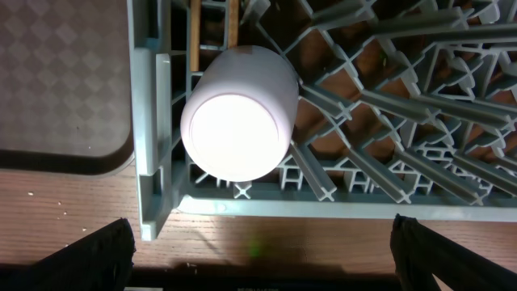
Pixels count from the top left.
<question>Approach-axis distance from fingertips to the pale inverted cup seen at (x=236, y=114), please.
[a] 2 cm
[b] 10 cm
[c] 5 cm</question>
<answer>c</answer>
<question>How much more must the gripper move forward for its fingers to be level with the wooden chopsticks seen at (x=195, y=33)?
[a] 7 cm
[b] 13 cm
[c] 3 cm
[d] 25 cm</question>
<answer>b</answer>
<question>Which horizontal and vertical shift centers the end effector on the wooden chopsticks seen at (x=195, y=33)?
[a] left: 4 cm / up: 7 cm
[b] left: 4 cm / down: 7 cm
[c] right: 4 cm / down: 7 cm
[d] right: 4 cm / up: 7 cm</question>
<answer>a</answer>
<question>How far sideways must you move the gripper to be aligned with the pale inverted cup seen at (x=236, y=114)?</question>
<answer>Left: 1 cm.</answer>
